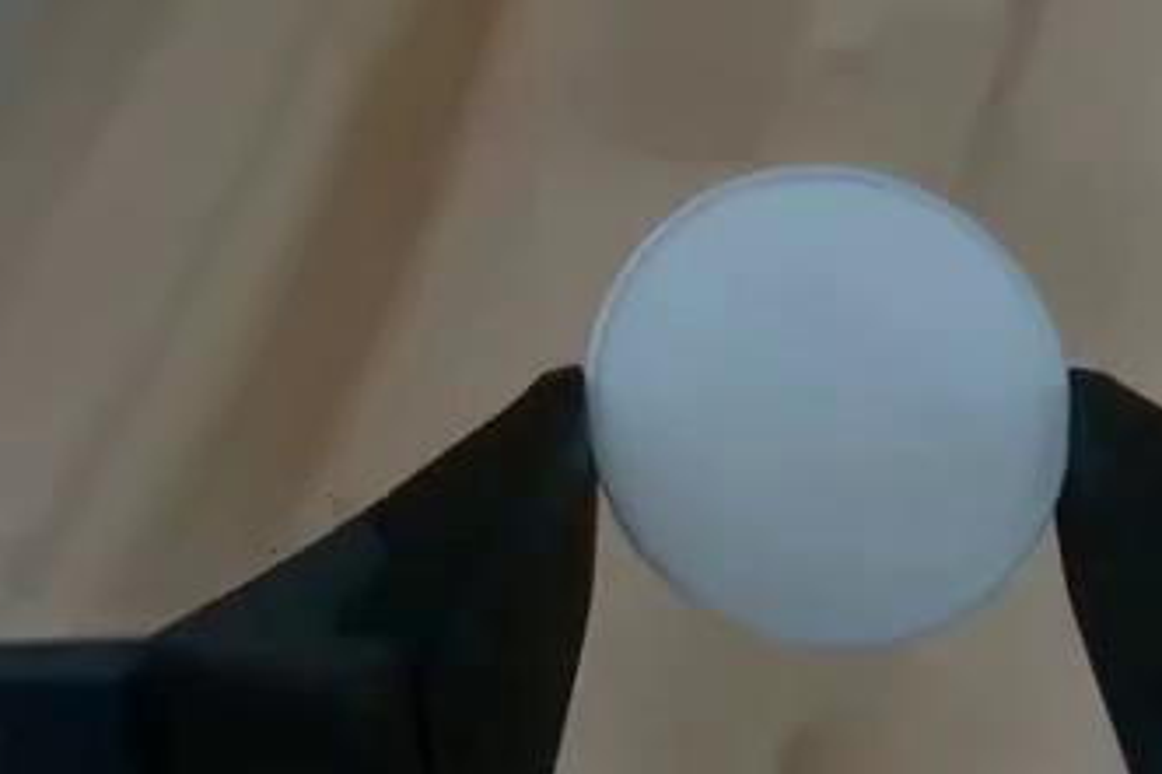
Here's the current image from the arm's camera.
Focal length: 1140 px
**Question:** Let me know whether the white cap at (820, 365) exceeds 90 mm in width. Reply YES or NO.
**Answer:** NO.

